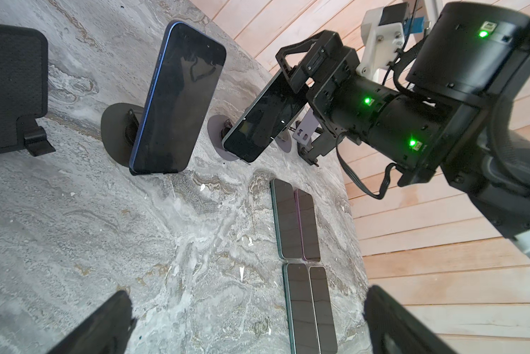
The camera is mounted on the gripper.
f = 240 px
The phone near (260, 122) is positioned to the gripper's right.
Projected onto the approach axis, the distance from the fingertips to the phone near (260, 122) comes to 10.2 inches.
